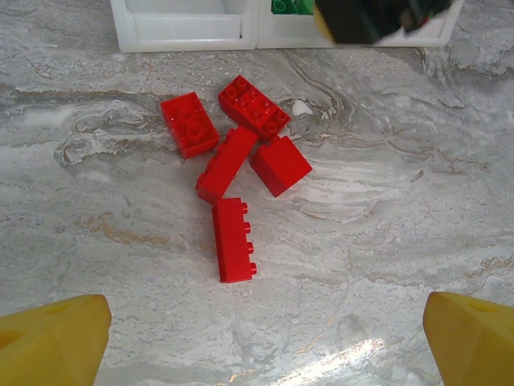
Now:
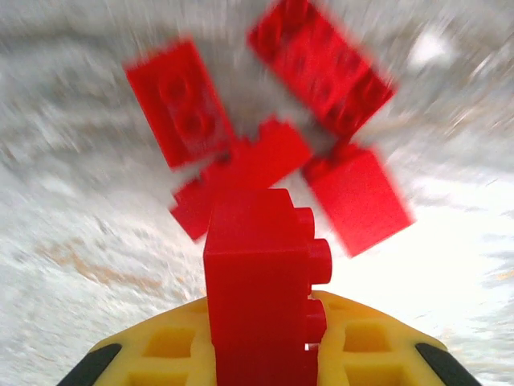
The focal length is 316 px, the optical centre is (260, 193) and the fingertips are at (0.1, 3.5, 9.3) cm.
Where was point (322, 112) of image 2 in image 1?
[259, 127]
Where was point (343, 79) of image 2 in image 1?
[266, 111]
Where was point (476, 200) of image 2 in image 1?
[341, 176]
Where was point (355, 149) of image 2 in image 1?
[278, 138]
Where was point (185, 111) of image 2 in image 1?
[191, 125]
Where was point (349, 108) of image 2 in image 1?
[271, 124]
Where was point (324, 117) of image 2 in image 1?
[260, 128]
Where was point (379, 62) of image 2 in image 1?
[280, 108]
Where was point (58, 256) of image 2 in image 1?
[91, 225]
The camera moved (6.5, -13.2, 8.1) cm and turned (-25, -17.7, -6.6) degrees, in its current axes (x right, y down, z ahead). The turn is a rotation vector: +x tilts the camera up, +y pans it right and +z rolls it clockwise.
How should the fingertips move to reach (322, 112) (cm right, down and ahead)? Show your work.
In image 1: (259, 127)
Lens distortion: small
Corrected for the turn = (259, 127) rotated by (25, 17.7, 6.6) degrees = (393, -47)
Disparity in y = -47 - 112 = -159 px
Pixels from centre = -47 - 193 = -240 px
Depth = (focal length * move down - pixels from centre * move ahead) / disparity = (316 * (-13.2) - (-240) * 8.1) / (-159) = (-4171.2 - (-1944)) / (-159) = -2227.2 / (-159) = 14.0 cm
Right of the camera = (x - centre x) * depth / focal length = (322 - 260) * 14.0 / 316 = 2.7 cm
Down from the camera = (y - centre y) * depth / focal length = (112 - 193) * 14.0 / 316 = -3.6 cm
From the fingertips = (right, down, depth) - fingertips = (2.7, -3.6, 14.0) - (0.1, 3.5, 9.3) = (2.6, -7.1, 4.7) cm
Is that point where the fingertips would close? no
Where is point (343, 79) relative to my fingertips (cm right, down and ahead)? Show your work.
In image 1: (266, 111)
Lens distortion: small
Corrected for the turn = (266, 111) rotated by (25, 17.7, 6.6) degrees = (408, -74)
Disparity in y = -74 - 79 = -153 px
Pixels from centre = -74 - 193 = -267 px
Depth = (focal length * move down - pixels from centre * move ahead) / disparity = (316 * (-13.2) - (-267) * 8.1) / (-153) = (-4171.2 - (-2162.7)) / (-153) = -2008.5 / (-153) = 13.1 cm
Right of the camera = (x - centre x) * depth / focal length = (343 - 260) * 13.1 / 316 = 3.4 cm
Down from the camera = (y - centre y) * depth / focal length = (79 - 193) * 13.1 / 316 = -4.7 cm
From the fingertips = (right, down, depth) - fingertips = (3.4, -4.7, 13.1) - (0.1, 3.5, 9.3) = (3.3, -8.2, 3.8) cm
Is that point where the fingertips would close? no
